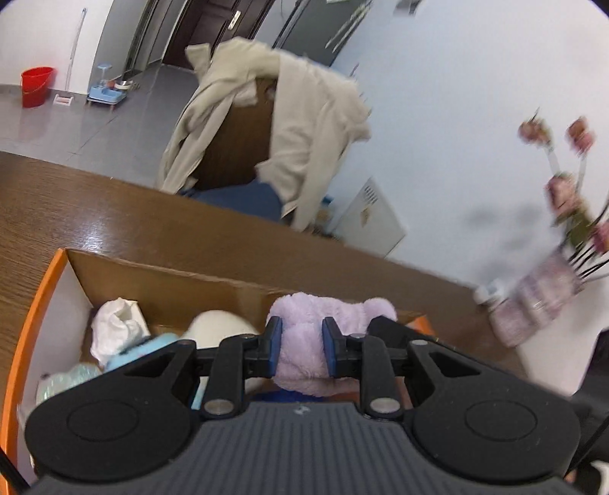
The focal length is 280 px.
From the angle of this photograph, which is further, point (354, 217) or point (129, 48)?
point (129, 48)

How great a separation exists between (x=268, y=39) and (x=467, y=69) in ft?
11.423

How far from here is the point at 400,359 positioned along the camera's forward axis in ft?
0.298

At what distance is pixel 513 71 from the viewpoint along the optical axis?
63.5 cm

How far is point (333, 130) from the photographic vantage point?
30.37 inches

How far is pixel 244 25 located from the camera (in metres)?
2.988

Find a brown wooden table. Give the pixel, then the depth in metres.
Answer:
(114,213), 0.259 metres

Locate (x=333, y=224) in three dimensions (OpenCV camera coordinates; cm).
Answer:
(15.9, -15.6, 152.1)

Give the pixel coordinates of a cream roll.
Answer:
[217, 328]

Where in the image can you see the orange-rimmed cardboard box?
(50, 278)

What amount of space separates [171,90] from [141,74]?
23.53 inches

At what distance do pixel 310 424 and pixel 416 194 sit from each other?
1103mm

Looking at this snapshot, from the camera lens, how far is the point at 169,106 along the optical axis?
219.0 centimetres

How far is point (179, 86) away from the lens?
8.739 ft

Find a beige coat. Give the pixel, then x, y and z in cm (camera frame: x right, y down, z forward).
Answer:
(289,126), at (-3.9, -36.3, 75.2)

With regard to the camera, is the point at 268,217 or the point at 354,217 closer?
the point at 268,217

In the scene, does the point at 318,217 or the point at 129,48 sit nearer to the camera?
the point at 318,217

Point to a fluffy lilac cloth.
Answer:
(301, 335)

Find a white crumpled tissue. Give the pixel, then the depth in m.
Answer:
(118, 324), 0.158 m

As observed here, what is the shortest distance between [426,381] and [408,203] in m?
1.088

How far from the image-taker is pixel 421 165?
1.032 meters

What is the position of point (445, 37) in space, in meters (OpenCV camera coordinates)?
(0.696, -1.060, 0.954)

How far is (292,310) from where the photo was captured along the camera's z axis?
5.73 inches
